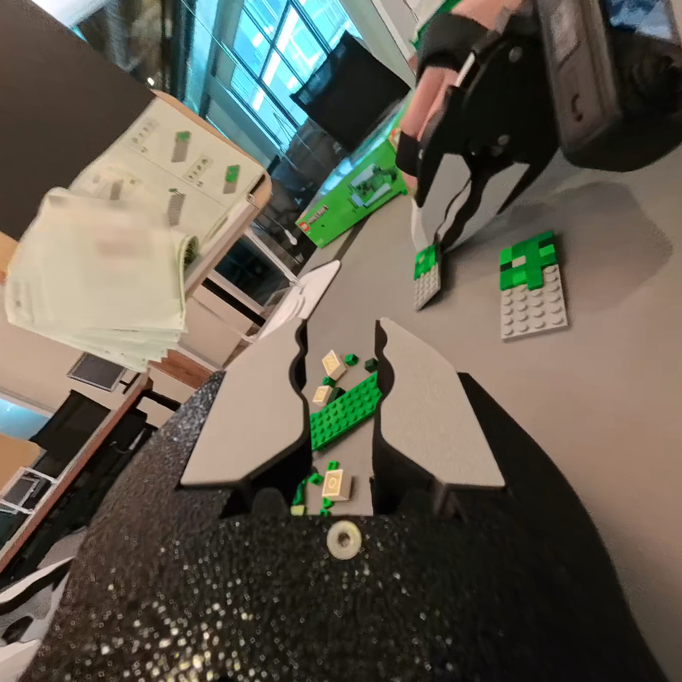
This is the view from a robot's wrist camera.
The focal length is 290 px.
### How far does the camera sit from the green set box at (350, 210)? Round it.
About 53 centimetres.

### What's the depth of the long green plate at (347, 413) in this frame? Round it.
About 23 centimetres.

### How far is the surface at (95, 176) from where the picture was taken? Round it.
About 39 centimetres.

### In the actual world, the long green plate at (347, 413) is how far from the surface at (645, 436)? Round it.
About 16 centimetres.

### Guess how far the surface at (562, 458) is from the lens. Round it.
About 12 centimetres.

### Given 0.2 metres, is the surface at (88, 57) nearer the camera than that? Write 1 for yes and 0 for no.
0

